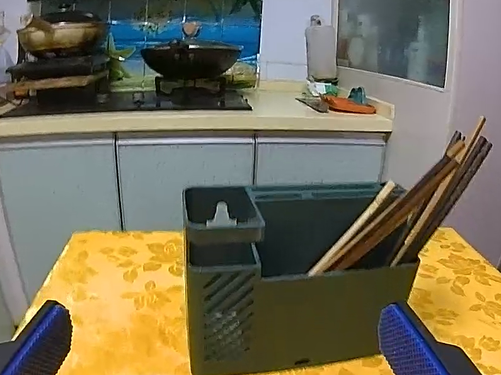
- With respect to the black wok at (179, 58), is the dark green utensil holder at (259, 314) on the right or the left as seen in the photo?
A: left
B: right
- B
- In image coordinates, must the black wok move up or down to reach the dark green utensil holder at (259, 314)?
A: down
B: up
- A
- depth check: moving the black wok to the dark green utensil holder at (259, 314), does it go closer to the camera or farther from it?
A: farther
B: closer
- B
